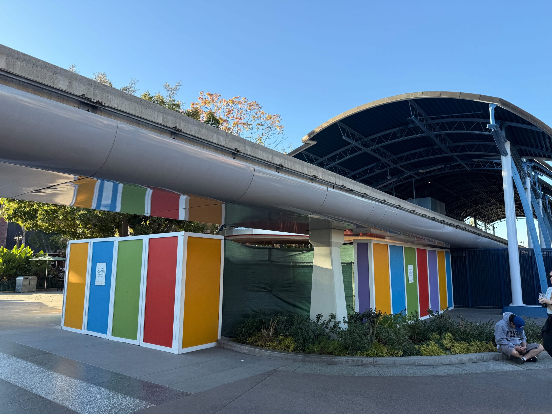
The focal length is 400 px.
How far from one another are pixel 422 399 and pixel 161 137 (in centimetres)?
512

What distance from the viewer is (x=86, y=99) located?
4.76 metres

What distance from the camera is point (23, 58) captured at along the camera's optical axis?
4277 mm

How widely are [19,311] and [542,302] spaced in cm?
1763

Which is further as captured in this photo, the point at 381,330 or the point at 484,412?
the point at 381,330

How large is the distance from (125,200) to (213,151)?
6.23 ft

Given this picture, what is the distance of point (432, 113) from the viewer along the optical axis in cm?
1911

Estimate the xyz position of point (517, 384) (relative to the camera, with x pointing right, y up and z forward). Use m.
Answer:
(3.91, -2.88, 6.45)

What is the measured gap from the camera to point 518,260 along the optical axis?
55.7ft

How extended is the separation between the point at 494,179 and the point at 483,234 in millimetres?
13782

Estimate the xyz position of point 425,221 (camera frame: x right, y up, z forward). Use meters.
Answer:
(4.59, -0.44, 12.21)

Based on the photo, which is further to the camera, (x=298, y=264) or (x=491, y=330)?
(x=298, y=264)

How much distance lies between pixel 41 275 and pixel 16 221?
14.9 m

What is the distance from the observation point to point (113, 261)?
1033cm

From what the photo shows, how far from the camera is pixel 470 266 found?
68.4 feet

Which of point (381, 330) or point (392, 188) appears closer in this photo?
point (381, 330)

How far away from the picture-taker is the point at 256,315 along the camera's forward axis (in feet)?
33.7

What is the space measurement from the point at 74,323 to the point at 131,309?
9.06 ft

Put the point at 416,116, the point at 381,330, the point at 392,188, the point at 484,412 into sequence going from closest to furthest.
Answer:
1. the point at 484,412
2. the point at 381,330
3. the point at 416,116
4. the point at 392,188

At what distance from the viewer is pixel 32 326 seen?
11.9 metres

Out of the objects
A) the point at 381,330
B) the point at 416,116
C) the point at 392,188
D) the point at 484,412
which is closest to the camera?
the point at 484,412

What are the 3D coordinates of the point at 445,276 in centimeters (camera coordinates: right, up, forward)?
(835, -340, 1962)

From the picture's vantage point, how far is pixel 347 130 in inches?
838
